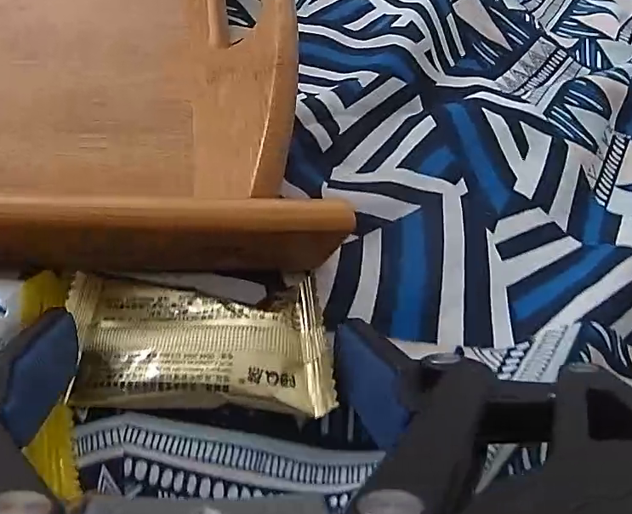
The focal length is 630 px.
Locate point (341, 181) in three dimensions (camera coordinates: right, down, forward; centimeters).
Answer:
(0.9, -2.5, 21.1)

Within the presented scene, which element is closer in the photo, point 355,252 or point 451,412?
point 451,412

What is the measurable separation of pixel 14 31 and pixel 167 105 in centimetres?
8.0

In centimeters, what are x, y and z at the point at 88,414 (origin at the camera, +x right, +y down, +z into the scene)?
(-5.5, 4.0, 14.8)

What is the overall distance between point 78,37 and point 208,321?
0.458 feet

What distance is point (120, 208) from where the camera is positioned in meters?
0.161

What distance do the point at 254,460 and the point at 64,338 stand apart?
6.0 centimetres

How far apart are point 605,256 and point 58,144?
0.187 m

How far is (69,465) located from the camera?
13.6cm

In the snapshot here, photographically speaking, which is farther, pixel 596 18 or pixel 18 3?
pixel 596 18

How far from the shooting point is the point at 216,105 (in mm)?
208

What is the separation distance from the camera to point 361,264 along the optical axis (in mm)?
192

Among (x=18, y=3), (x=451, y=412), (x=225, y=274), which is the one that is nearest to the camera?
(x=451, y=412)

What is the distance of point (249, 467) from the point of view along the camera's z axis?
14.8 centimetres

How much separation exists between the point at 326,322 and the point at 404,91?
4.39 inches

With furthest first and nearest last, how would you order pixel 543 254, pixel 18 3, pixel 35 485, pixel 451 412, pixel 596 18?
pixel 596 18 > pixel 18 3 > pixel 543 254 > pixel 451 412 > pixel 35 485

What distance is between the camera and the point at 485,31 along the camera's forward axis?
280mm

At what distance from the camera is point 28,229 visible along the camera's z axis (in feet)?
0.512

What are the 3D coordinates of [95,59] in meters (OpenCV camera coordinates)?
(-0.083, -0.075, 0.224)

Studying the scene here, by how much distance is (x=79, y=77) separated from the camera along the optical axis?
0.216 metres

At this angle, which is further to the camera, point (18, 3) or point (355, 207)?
point (18, 3)

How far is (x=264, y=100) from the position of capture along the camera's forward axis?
190 mm

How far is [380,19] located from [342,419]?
189 millimetres
